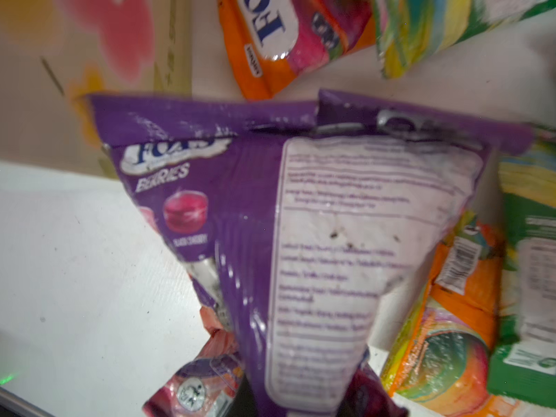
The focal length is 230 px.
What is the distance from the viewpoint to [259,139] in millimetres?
65

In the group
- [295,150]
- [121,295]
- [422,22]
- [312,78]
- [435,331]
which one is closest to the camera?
[295,150]

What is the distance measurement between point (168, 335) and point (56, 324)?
0.105 meters

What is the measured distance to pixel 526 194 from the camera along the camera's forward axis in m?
0.145

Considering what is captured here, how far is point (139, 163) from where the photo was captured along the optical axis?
0.065m

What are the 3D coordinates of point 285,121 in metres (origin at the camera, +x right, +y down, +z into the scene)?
(0.002, -0.021, 0.061)

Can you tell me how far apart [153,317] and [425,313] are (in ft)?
0.696

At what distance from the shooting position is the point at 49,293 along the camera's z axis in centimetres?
21.4

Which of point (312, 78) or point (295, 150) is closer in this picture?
point (295, 150)

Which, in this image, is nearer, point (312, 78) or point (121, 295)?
point (312, 78)

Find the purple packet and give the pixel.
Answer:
(324, 234)

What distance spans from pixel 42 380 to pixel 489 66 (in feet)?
1.461

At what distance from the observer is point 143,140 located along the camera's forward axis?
6.4 cm

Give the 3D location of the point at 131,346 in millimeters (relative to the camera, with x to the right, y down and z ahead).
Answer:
(-126, 112, 206)

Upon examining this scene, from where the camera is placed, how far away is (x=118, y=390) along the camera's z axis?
0.682ft

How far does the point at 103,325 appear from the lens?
20.8 cm

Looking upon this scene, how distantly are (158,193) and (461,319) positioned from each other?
0.611ft

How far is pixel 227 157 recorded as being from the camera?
0.063m
